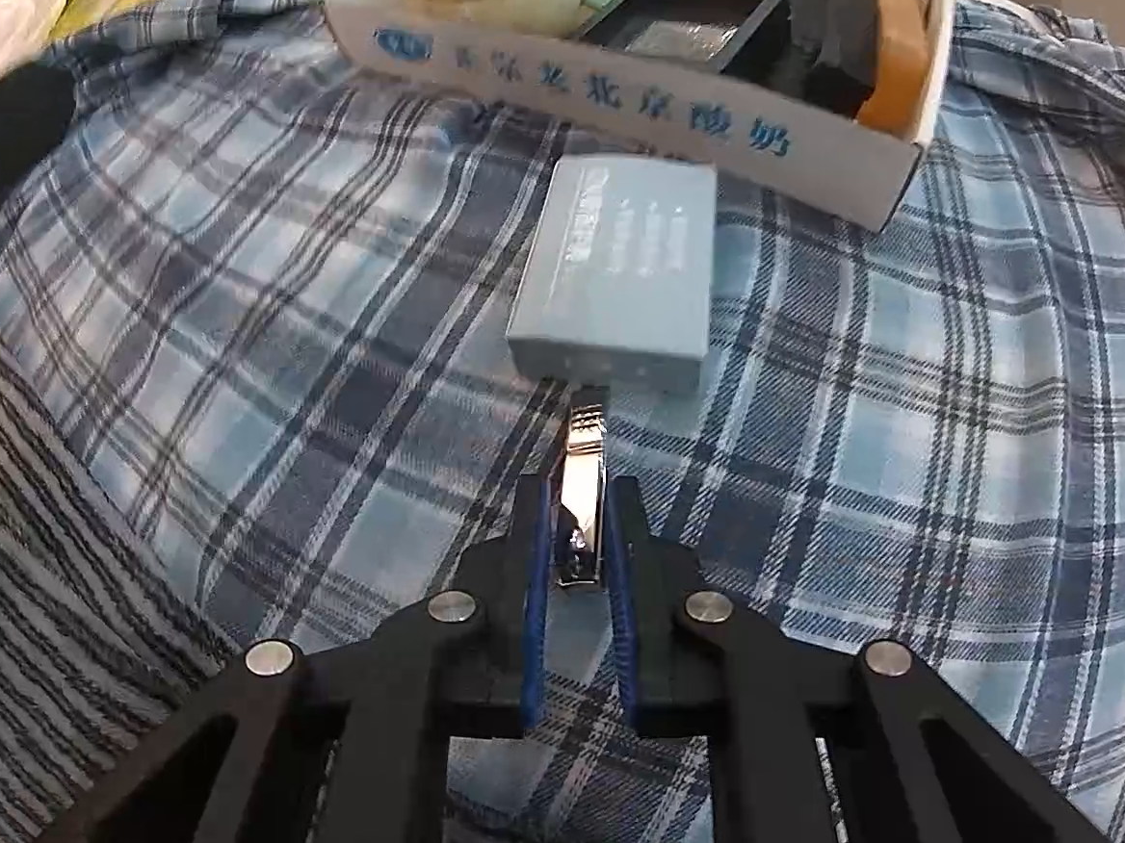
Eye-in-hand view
Imagine someone sliding the plaid cloth near [235, 295] over to the grey box near [618, 276]. Right or left, in the image? Answer in JSON.
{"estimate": "right"}

Is a finger opening of 88 millimeters too small for the grey box near [618, 276]? Answer in JSON.
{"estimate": false}

